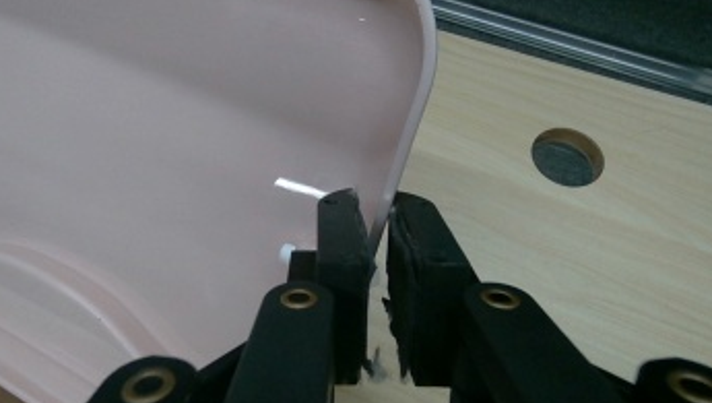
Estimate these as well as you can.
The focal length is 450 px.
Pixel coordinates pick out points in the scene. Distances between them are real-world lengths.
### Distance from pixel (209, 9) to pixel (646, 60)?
1.372 meters

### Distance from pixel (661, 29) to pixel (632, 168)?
1.230 meters

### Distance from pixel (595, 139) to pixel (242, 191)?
0.272 meters

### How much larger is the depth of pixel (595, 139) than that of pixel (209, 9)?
0.168 meters

